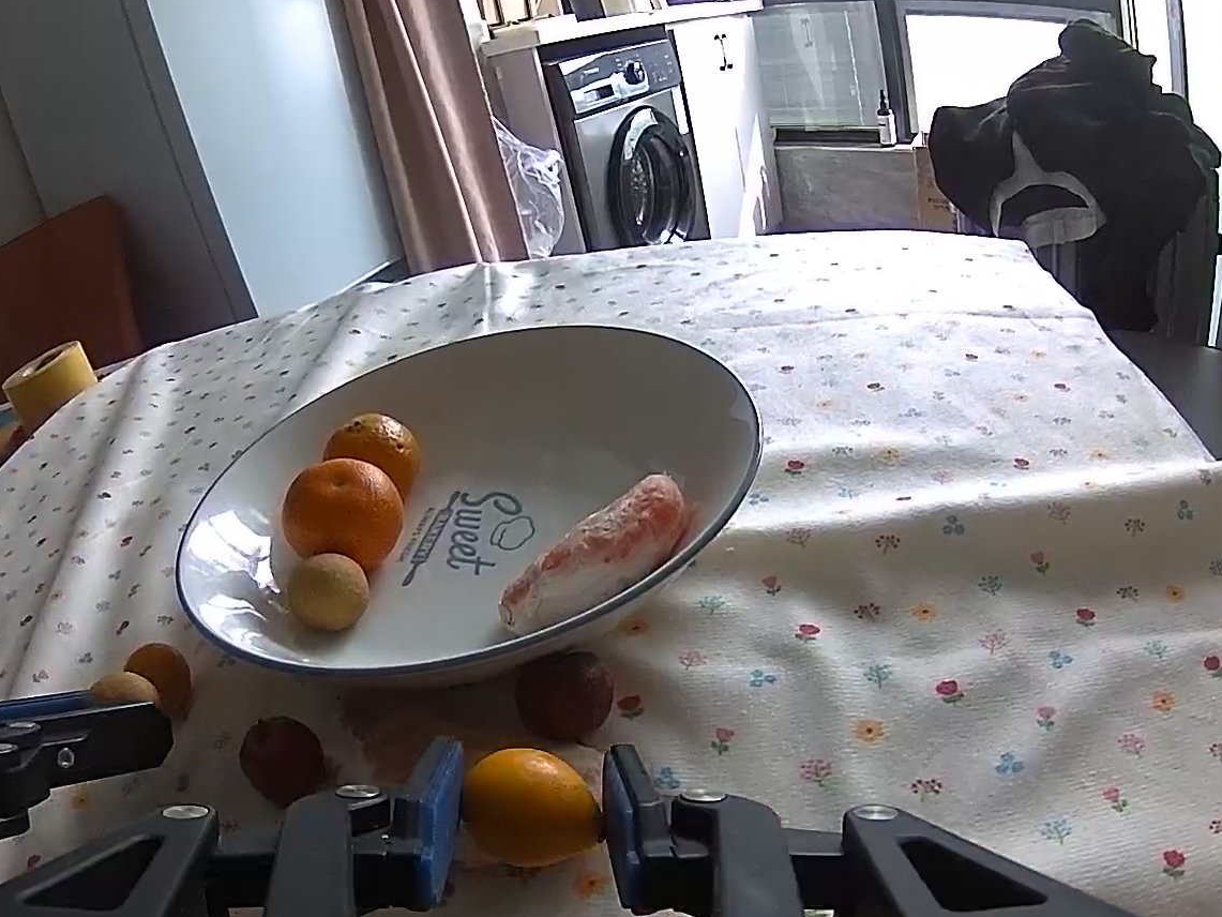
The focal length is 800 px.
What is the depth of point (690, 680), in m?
0.222
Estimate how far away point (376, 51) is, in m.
1.093
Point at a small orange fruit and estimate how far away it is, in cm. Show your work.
Location: (340, 505)
Endpoints: (285, 498), (402, 524)
Apparent span = sqrt((402 - 285)^2 + (524 - 498)^2) = 120 px
True span: about 4.3 cm
Depth = focal length * true span / apparent span = 800 * 4.3 / 120 = 28.7 cm
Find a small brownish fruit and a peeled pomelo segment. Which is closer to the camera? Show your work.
Small brownish fruit: pixel (566, 693), depth: about 20.6 cm
Peeled pomelo segment: pixel (613, 549), depth: about 22.9 cm
Comparison: 20.6 < 22.9
Closer to the camera: small brownish fruit
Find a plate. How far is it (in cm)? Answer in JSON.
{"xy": [536, 427], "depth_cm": 33.0}
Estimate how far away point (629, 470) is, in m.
0.295
